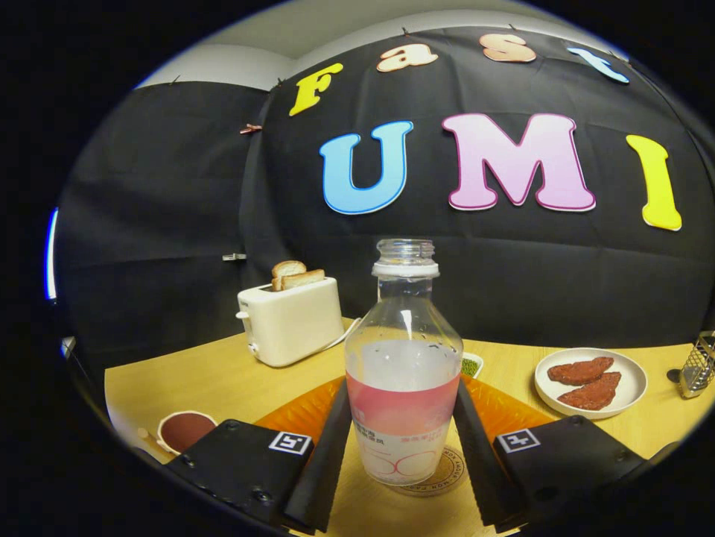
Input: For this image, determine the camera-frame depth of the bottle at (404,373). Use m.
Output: 0.091
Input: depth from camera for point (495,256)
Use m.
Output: 0.451
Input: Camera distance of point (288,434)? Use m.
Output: 0.070
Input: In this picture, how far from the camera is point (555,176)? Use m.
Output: 0.346
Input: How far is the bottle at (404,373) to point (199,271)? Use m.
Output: 1.034
